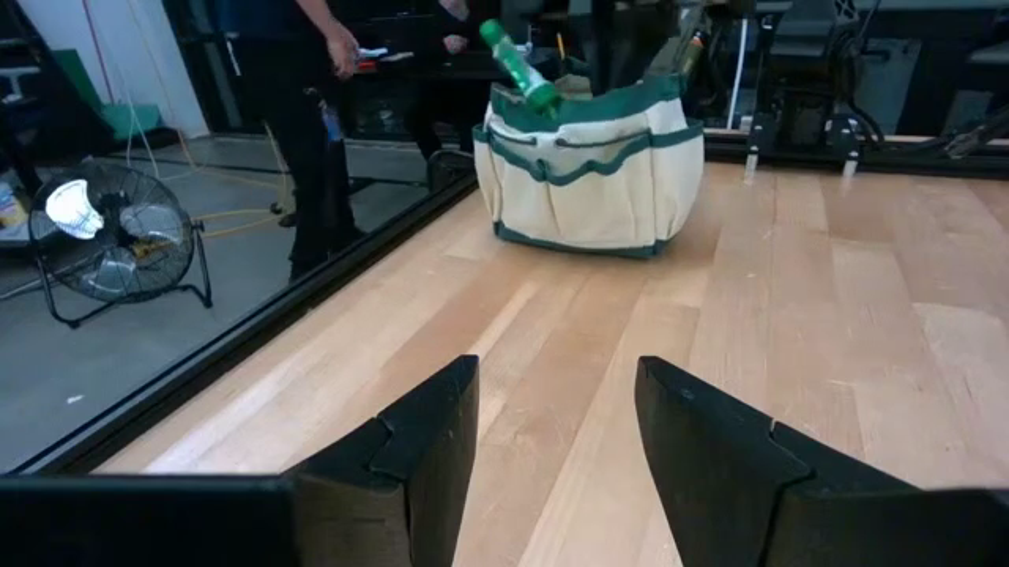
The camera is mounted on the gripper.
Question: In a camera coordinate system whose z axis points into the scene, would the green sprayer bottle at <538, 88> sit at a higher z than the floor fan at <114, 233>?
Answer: no

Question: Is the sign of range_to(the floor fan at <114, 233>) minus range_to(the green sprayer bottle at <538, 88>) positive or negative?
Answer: positive

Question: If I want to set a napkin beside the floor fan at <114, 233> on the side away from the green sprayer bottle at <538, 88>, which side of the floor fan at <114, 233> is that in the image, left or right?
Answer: left

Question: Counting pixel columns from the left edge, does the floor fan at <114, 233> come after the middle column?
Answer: no

